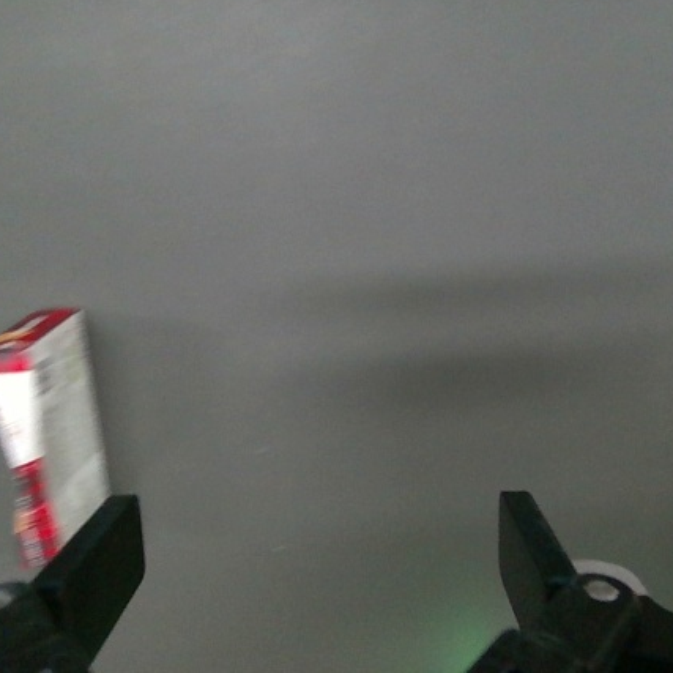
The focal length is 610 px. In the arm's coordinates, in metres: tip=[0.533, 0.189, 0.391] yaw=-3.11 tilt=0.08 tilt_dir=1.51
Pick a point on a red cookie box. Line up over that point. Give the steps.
Red cookie box: pixel (44, 429)
Where the gripper would land: (346, 256)
Gap right in the image ≈ -0.241 m
Gap up in the image ≈ -0.121 m
Image right, in the arm's axes = (cos(yaw), sin(yaw)) = (cos(-3.11), sin(-3.11)) = (-1.000, -0.032)
Image up, in the arm's axes = (-sin(yaw), cos(yaw)) = (0.032, -1.000)
Move = gap right × image right + gap up × image up = -0.241 × (-1.000, -0.032) + (-0.121) × (0.032, -1.000) = (0.237, 0.129) m
Target = tip + move = (0.533, 0.189) + (0.237, 0.129) = (0.770, 0.318) m
Distance to move = √(0.237² + 0.129²) = 0.270 m
Lined up already (within 0.02 m)? 0.270 ≥ 0.02, so no
